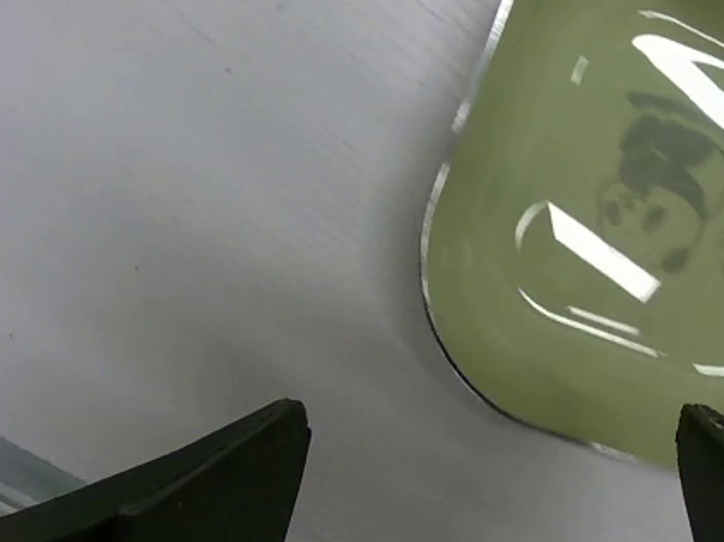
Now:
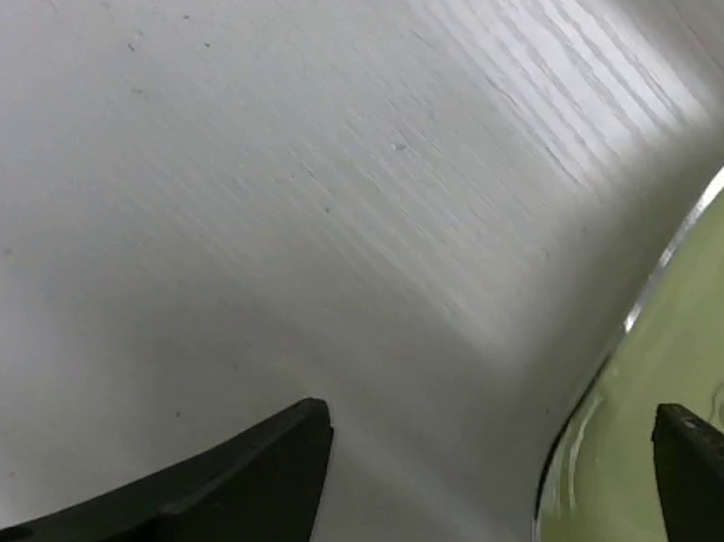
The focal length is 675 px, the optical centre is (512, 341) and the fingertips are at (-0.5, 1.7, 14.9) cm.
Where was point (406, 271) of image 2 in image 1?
[302, 112]
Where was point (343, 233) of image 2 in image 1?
[244, 90]
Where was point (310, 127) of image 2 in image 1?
out of view
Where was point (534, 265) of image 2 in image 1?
[412, 92]
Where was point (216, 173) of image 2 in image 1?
[132, 52]
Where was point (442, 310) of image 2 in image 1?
[338, 141]
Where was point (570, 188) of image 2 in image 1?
[432, 21]
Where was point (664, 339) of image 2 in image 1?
[529, 140]
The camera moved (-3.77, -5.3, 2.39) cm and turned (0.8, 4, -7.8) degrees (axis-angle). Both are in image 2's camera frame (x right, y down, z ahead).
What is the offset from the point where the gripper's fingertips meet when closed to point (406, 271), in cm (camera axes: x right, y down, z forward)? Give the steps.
Match in image 1: (302, 112)
Lens distortion: small
With the camera's turn undone = (302, 112) rotated by (-0.8, -4, 7.8) degrees = (284, 87)
Disparity in y = 87 - 271 = -184 px
Pixels from centre = 87 - 341 = -254 px
Depth = (focal length * move down - pixels from centre * move ahead) / disparity = (675 * (-5.3) - (-254) * 2.39) / (-184) = (-3577.5 - (-607.06)) / (-184) = -2970.44 / (-184) = 16.1 cm
Right of the camera = (x - centre x) * depth / focal length = (406 - 512) * 16.1 / 675 = -2.5 cm
Down from the camera = (y - centre y) * depth / focal length = (271 - 341) * 16.1 / 675 = -1.7 cm
From the fingertips = (right, down, depth) - fingertips = (-2.5, -1.7, 16.1) - (-0.5, 1.7, 14.9) = (-2.0, -3.4, 1.2) cm
Would closing now pinch that exact spot? no
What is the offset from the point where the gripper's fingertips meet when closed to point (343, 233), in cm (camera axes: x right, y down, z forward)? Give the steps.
Match in image 1: (244, 90)
Lens distortion: small
With the camera's turn undone = (244, 90) rotated by (-0.8, -4, 7.8) degrees = (227, 56)
Disparity in y = 56 - 233 = -177 px
Pixels from centre = 56 - 341 = -285 px
Depth = (focal length * move down - pixels from centre * move ahead) / disparity = (675 * (-5.3) - (-285) * 2.39) / (-177) = (-3577.5 - (-681.15)) / (-177) = -2896.35 / (-177) = 16.4 cm
Right of the camera = (x - centre x) * depth / focal length = (343 - 512) * 16.4 / 675 = -4.1 cm
Down from the camera = (y - centre y) * depth / focal length = (233 - 341) * 16.4 / 675 = -2.6 cm
From the fingertips = (right, down, depth) - fingertips = (-4.1, -2.6, 16.4) - (-0.5, 1.7, 14.9) = (-3.6, -4.3, 1.5) cm
Would closing now pinch that exact spot? no
